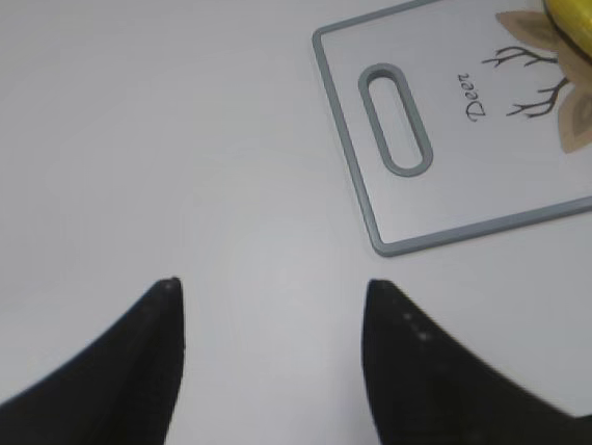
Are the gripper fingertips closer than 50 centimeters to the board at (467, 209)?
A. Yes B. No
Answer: A. Yes
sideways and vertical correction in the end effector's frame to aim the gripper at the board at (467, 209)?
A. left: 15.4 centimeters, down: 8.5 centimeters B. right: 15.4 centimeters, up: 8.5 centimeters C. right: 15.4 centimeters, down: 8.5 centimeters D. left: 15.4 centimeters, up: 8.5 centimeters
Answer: C. right: 15.4 centimeters, down: 8.5 centimeters
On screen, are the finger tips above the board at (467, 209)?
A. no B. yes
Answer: A. no
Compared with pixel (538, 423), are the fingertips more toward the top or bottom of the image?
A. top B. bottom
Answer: A. top
